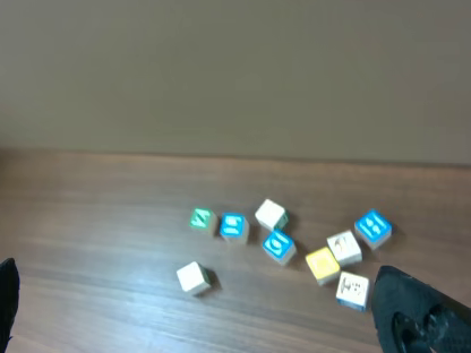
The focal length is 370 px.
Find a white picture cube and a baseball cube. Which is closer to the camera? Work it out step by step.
White picture cube: pixel (193, 277), depth: about 48.7 cm
Baseball cube: pixel (320, 260), depth: about 43.7 cm
Comparison: 43.7 < 48.7
Answer: baseball cube
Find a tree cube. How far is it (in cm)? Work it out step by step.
Pixel: (279, 244)
Edge pixels: (267, 237), (292, 256)
Size in pixels = sqrt((292 - 267)^2 + (256 - 237)^2) = 31 px
Real size: about 3.9 cm
Distance from the camera = focal length * real size / size in pixels = 370 * 3.9 / 31 = 46.5 cm
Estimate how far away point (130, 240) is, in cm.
59.1
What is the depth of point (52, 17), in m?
0.44
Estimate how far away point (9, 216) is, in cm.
73.0
